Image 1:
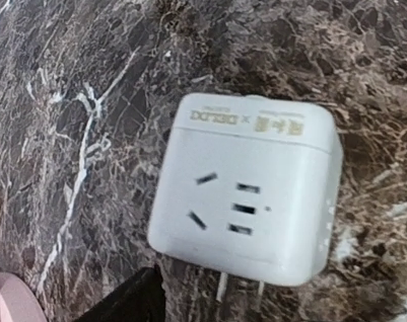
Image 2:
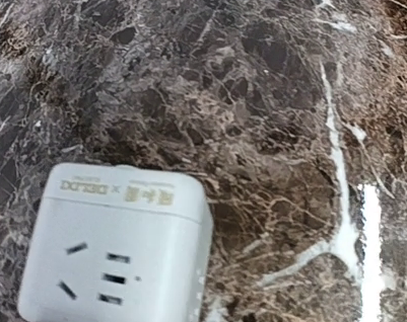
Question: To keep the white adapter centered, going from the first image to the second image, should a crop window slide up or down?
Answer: down

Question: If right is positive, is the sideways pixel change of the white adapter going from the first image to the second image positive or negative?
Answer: negative

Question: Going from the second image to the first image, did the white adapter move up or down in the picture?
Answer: up

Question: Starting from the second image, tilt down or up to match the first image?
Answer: down

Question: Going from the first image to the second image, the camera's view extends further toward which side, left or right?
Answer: right

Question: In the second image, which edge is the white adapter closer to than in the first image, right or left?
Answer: left

